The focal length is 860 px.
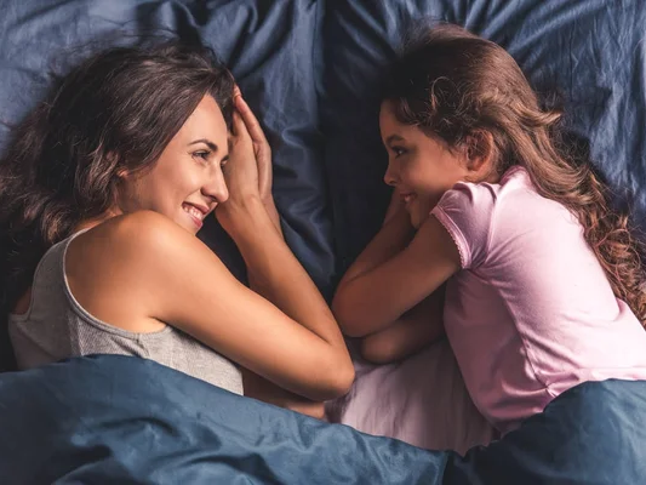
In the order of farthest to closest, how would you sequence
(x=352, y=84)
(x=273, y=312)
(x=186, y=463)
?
(x=352, y=84), (x=273, y=312), (x=186, y=463)

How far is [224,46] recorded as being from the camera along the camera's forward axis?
61.3 inches

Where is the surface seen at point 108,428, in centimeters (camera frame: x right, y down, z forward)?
(-27, 23, 106)

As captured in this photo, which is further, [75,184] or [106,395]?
[75,184]

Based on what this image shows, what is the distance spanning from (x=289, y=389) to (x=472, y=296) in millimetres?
331

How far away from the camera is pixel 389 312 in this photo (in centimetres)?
140

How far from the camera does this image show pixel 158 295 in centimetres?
117

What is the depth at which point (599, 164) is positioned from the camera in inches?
56.7

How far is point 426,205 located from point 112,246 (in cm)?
53

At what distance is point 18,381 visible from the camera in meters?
1.11

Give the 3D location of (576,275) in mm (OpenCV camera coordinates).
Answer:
(382, 50, 1295)

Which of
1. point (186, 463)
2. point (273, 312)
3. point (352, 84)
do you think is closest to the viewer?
point (186, 463)

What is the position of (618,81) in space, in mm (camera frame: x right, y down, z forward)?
(494, -268, 1435)

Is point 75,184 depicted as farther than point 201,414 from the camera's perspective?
Yes

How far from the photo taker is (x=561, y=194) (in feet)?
4.49

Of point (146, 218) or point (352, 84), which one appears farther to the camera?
point (352, 84)

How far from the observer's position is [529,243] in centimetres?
129

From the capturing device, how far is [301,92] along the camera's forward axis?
153 centimetres

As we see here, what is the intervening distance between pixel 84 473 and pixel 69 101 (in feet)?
2.12

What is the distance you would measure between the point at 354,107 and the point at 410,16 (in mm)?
188

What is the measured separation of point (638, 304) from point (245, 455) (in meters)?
0.73

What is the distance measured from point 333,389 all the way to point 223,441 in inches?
11.9

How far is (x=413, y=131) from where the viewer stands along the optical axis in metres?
1.39
